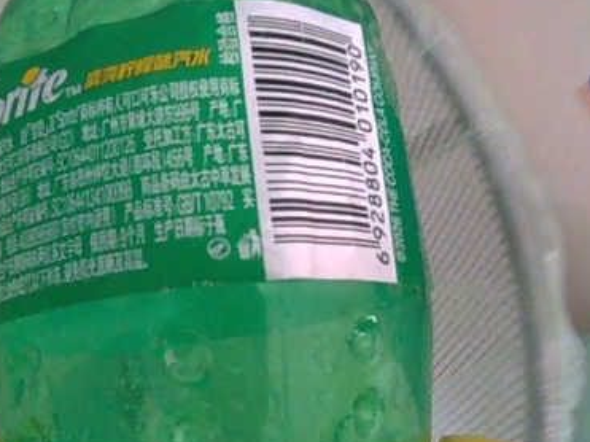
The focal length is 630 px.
farthest of pixel (469, 123) and pixel (75, 294):
pixel (469, 123)
line length pixel (549, 331) to pixel (337, 393):
5.5 inches
pixel (322, 436) to pixel (342, 204) straight line:
1.0 inches
pixel (337, 393) depth from viewpoint:
2.7 inches
sensor-to-pixel (549, 331) distance:
7.5 inches
